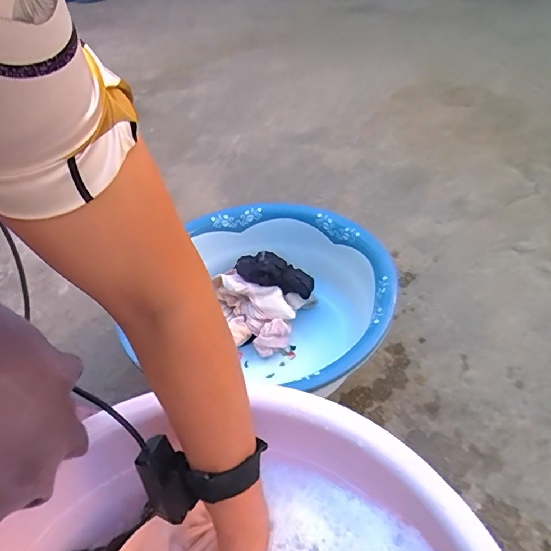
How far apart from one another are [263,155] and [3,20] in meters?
1.087

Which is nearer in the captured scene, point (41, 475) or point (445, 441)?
point (41, 475)

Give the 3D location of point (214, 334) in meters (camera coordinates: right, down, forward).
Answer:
(-0.043, 0.042, 0.318)

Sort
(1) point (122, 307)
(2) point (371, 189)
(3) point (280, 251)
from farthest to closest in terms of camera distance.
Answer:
(2) point (371, 189), (3) point (280, 251), (1) point (122, 307)

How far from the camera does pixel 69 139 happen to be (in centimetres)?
20.6

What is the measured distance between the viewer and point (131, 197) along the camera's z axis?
24.4 centimetres

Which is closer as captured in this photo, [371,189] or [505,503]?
[505,503]

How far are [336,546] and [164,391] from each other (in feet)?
0.652

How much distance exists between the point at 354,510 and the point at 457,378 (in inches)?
12.15

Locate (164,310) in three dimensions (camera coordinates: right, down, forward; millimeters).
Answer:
(-72, 22, 291)

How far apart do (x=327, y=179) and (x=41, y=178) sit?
0.916 meters

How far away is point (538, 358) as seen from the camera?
65.0cm

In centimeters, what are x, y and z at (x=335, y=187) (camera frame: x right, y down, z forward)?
(13.7, -20.3, 102.8)

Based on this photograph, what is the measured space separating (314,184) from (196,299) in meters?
0.834

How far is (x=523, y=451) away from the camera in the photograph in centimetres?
55.4

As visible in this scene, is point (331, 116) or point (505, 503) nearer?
point (505, 503)

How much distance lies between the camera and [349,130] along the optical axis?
52.01 inches

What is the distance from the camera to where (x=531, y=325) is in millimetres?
694

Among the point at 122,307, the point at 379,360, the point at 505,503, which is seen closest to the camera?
the point at 122,307

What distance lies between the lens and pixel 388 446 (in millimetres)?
383

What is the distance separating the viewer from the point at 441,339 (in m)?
0.693

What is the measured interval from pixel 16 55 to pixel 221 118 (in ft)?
4.452

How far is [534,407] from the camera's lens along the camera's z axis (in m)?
0.593
